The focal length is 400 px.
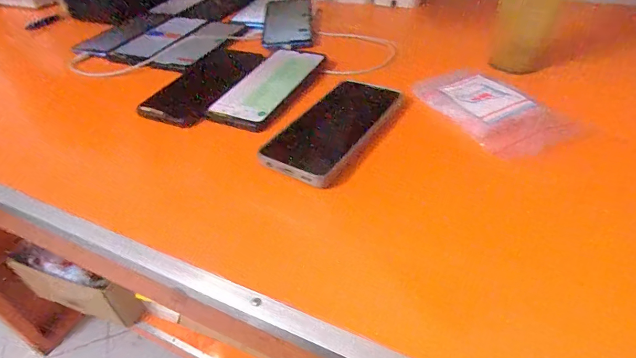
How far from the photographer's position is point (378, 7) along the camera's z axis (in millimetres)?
695

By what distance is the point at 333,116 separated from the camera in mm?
445

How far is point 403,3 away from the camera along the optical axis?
71.2cm

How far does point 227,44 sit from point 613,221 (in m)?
0.52

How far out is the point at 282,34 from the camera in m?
0.58

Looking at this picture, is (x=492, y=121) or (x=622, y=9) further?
(x=622, y=9)

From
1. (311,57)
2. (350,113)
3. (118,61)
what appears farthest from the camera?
(118,61)

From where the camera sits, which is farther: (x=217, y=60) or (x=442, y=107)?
(x=217, y=60)

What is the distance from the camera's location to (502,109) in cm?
38.4

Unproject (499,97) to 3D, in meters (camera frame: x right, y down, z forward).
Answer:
(0.182, -0.081, 0.400)

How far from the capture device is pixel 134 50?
655 millimetres

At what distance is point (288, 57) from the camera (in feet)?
1.68

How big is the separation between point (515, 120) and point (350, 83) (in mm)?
172

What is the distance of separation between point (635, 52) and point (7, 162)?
871 mm

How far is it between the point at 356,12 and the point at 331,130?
330 mm

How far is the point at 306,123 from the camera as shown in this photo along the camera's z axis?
1.398 feet

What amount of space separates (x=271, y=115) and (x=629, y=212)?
37.2 centimetres

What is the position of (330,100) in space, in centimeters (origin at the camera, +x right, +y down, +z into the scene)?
(1.4, -8.7, 44.2)

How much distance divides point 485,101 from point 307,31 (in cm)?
30.8

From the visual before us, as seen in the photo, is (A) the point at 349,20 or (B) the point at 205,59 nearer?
(B) the point at 205,59

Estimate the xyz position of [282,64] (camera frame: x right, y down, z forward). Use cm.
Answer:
(-4.5, -14.4, 50.1)

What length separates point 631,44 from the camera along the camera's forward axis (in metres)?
0.46

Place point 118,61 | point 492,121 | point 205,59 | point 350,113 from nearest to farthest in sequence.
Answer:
point 492,121 < point 350,113 < point 205,59 < point 118,61
